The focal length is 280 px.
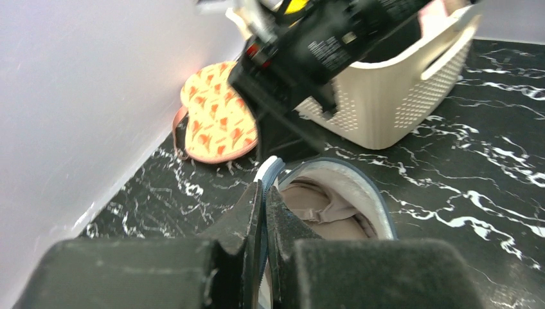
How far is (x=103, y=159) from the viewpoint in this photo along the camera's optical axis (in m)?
0.605

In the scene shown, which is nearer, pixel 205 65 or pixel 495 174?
pixel 495 174

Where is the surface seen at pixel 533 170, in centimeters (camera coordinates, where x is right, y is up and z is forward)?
(36.6, -1.9, 37.8)

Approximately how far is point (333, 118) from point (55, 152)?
53.0 centimetres

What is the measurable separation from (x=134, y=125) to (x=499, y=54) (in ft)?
2.452

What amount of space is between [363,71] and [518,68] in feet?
1.158

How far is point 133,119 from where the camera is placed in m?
0.627

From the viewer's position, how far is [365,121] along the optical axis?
415mm

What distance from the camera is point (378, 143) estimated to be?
0.450m

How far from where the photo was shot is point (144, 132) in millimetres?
657

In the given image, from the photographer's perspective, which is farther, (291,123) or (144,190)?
(144,190)

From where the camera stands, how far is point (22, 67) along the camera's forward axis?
45.8 centimetres

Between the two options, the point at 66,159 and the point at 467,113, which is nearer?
the point at 467,113

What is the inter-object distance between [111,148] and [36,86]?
0.177m

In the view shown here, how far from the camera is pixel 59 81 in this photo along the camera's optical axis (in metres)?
0.501

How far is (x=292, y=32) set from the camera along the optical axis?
0.213 metres

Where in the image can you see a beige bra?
[321,209]

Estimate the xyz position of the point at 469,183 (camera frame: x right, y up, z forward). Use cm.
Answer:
(29.1, -3.8, 39.6)
